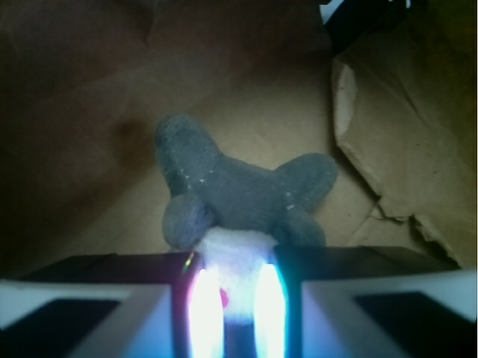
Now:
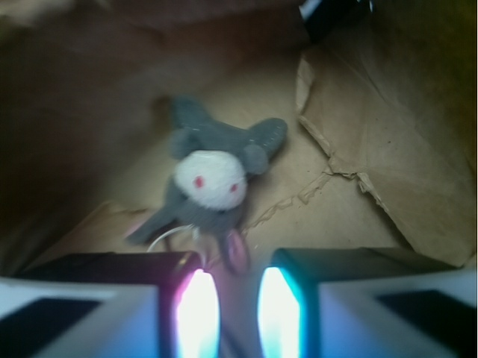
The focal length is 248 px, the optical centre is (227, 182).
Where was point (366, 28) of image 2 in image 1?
[401, 35]
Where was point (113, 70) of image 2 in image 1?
[63, 69]
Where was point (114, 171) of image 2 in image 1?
[65, 232]
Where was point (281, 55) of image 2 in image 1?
[298, 64]
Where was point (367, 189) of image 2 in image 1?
[433, 237]
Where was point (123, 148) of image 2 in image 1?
[79, 194]
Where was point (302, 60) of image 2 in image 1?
[346, 66]
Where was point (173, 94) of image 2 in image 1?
[158, 111]
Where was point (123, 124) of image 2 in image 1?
[79, 157]
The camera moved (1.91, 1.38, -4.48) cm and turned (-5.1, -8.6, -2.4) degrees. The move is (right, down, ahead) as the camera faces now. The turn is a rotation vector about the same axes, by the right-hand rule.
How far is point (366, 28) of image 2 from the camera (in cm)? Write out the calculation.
Same point in image 1: (401, 35)
Lens distortion: too large to triangulate
Depth by eye ~ 12.8 cm
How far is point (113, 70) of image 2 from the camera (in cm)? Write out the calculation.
Same point in image 1: (63, 69)
Lens distortion: too large to triangulate
Depth by eye ~ 11.1 cm
